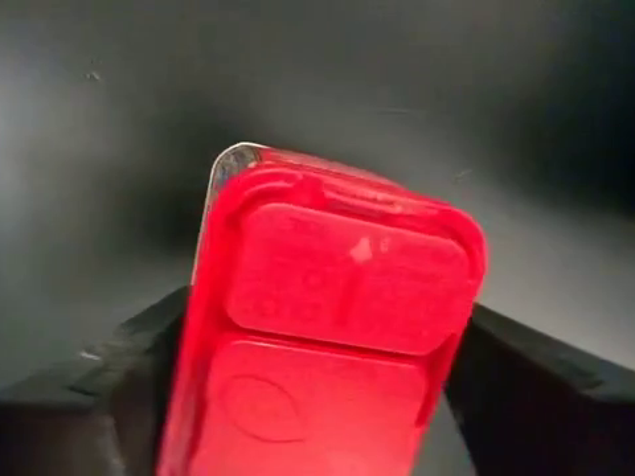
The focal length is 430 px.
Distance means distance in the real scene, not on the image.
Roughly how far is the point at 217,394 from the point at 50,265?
97 millimetres

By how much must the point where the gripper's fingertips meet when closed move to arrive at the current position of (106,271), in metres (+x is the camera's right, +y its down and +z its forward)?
(-0.074, -0.006, 0.034)

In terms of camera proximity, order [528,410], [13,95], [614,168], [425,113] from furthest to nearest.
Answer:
[614,168] > [425,113] > [13,95] > [528,410]

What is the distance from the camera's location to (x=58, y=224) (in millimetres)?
137

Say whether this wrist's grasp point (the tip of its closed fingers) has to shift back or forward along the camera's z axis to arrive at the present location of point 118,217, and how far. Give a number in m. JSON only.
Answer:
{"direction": "forward", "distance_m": 0.031}

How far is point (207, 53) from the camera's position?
13.4cm

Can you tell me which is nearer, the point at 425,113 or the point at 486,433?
the point at 486,433

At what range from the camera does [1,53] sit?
0.121m

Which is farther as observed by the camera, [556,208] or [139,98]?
[556,208]

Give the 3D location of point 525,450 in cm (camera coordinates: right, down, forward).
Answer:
(3.5, 3.6, 7.6)

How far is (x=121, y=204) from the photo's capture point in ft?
0.458

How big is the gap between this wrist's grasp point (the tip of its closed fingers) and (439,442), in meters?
0.120

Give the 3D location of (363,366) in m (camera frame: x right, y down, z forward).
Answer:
(0.008, 0.024, 0.083)

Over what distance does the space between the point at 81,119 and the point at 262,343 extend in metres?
0.101

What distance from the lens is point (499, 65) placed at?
155 mm

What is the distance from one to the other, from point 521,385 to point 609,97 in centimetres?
13.9

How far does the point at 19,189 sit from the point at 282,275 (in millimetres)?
109

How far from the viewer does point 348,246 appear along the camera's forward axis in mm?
76

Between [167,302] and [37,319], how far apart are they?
0.276ft

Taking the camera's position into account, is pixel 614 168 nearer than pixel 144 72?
No

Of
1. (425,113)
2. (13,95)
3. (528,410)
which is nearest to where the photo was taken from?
(528,410)

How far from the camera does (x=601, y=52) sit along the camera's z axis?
16.1cm

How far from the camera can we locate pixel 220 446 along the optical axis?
0.267 ft

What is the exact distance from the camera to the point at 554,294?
0.183 metres

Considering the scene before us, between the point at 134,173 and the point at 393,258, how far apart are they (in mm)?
99

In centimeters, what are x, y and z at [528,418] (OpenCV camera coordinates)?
(3.5, 3.0, 7.5)

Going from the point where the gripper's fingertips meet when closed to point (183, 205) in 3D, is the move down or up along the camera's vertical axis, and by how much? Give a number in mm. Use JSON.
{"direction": "up", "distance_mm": 28}
